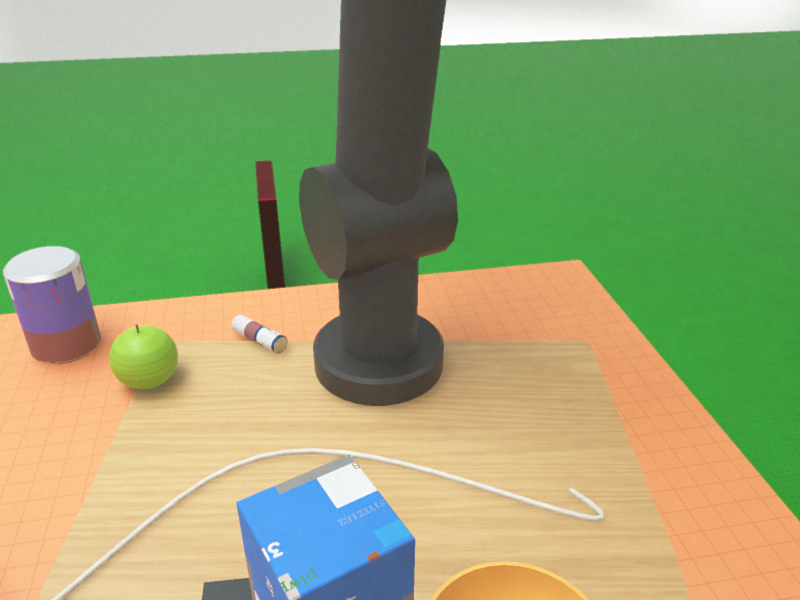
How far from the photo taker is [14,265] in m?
0.736

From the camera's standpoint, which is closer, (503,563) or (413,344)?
(503,563)

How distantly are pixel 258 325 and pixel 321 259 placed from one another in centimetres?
16.6

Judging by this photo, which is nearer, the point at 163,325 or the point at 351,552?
the point at 351,552

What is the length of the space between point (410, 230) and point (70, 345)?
0.401m

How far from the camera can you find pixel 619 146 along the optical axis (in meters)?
3.292

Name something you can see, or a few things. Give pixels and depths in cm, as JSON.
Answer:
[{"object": "battery", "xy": [259, 333], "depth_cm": 79.4}]

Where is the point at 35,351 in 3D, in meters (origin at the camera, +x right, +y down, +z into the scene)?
(-0.392, 0.055, 0.766)

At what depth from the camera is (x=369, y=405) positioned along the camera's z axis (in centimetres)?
71.7

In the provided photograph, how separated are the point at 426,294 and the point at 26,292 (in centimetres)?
44.9

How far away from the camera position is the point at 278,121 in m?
3.569

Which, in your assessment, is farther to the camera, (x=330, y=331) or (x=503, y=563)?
(x=330, y=331)

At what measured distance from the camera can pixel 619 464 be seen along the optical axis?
0.653m

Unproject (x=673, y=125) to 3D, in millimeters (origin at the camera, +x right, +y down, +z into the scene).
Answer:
(1362, -869, 3548)

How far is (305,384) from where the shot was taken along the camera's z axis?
74.8cm

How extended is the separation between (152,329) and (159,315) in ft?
0.446

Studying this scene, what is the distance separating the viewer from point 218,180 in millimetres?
2932

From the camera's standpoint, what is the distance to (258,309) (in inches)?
34.24
